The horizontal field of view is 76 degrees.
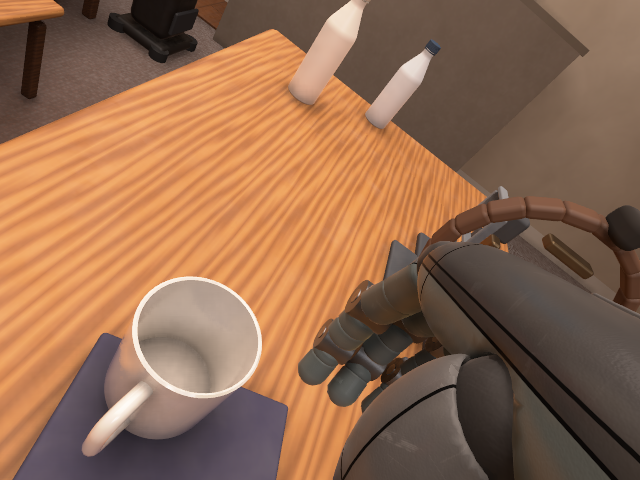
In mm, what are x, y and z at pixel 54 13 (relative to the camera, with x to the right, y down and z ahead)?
(-842, -719, 1302)

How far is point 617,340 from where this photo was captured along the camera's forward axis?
0.069 meters

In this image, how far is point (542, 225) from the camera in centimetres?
337.3

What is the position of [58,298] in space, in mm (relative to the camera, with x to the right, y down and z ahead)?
(-228, 51, 357)

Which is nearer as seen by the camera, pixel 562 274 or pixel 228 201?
pixel 228 201

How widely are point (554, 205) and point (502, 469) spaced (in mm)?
432

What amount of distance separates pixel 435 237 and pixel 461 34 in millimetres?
2141

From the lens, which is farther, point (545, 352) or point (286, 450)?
point (286, 450)

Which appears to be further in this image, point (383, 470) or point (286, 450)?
point (286, 450)

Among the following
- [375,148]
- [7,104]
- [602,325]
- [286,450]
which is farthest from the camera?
[7,104]

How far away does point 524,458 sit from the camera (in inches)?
2.66

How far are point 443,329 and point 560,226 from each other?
3.760 m

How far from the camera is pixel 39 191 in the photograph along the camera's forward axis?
0.409 m

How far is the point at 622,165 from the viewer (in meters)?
2.959

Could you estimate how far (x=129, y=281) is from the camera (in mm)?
403

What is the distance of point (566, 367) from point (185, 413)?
0.258m

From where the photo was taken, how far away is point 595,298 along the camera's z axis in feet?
0.288

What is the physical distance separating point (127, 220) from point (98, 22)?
2.109 m

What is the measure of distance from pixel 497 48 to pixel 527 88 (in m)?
0.283

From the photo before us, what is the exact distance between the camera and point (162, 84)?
63.2cm

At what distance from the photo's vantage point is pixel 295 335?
47.5 cm

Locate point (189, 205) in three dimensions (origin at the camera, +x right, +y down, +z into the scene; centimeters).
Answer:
(-16.2, -4.3, 50.8)

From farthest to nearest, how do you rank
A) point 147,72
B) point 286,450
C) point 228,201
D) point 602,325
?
point 147,72 > point 228,201 > point 286,450 > point 602,325
